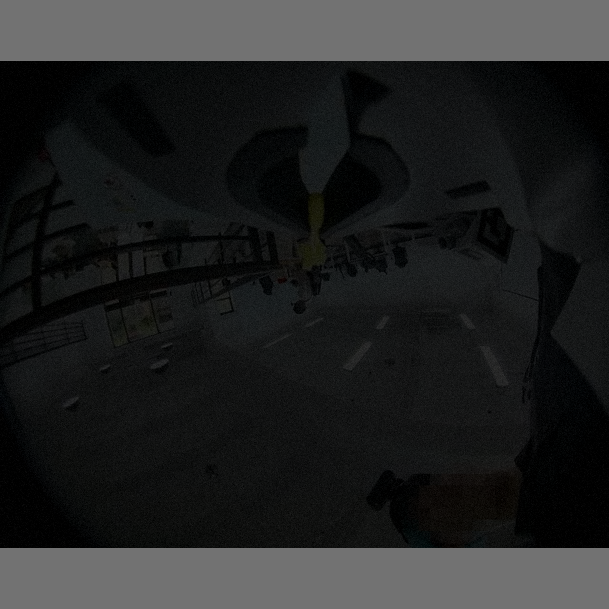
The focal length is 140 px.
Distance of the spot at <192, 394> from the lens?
10.3 ft
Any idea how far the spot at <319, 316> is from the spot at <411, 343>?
14.1 ft
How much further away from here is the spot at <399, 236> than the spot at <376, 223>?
14.2 ft
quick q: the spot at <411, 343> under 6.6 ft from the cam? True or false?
False
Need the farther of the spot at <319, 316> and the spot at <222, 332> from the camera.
The spot at <319, 316>
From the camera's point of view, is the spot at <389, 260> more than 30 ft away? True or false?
False
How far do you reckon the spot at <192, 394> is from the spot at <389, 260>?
27.4 ft
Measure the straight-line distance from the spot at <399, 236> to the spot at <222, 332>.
23.9 ft
